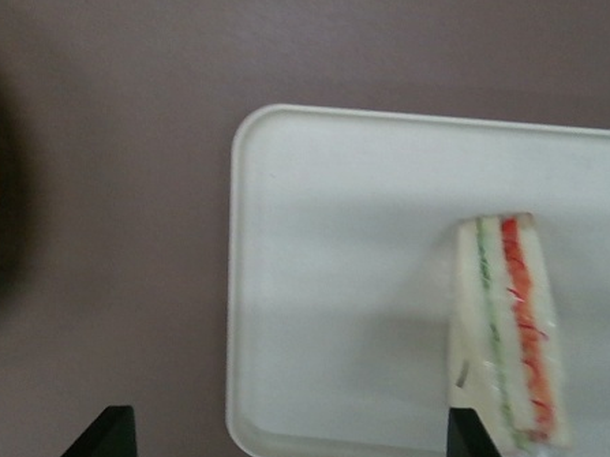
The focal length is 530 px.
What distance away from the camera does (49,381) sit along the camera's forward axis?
0.43 m

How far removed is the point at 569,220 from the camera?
339 millimetres

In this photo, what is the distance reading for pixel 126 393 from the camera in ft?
1.38

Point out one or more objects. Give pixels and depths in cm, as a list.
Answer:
- tray (332, 292): 37.6 cm
- sandwich (512, 334): 29.5 cm

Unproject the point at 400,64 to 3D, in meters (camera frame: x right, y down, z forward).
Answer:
(0.061, -0.104, 0.336)

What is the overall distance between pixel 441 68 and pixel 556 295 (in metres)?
0.17

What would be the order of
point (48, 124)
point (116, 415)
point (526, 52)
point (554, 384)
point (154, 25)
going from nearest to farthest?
point (116, 415)
point (554, 384)
point (526, 52)
point (154, 25)
point (48, 124)

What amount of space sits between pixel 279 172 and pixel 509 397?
0.660 ft

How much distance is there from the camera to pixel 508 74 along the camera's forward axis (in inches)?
12.87

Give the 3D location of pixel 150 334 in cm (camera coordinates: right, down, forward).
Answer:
(-11.7, 8.1, 40.6)

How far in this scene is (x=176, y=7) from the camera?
35.1 cm

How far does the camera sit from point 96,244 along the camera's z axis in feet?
1.30

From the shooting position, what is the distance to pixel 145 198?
383 mm

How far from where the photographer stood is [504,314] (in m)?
0.30

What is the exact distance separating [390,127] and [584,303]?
179mm

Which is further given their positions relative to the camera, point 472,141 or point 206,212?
point 206,212

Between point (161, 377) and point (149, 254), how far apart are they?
99 millimetres

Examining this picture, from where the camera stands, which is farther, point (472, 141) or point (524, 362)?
point (472, 141)
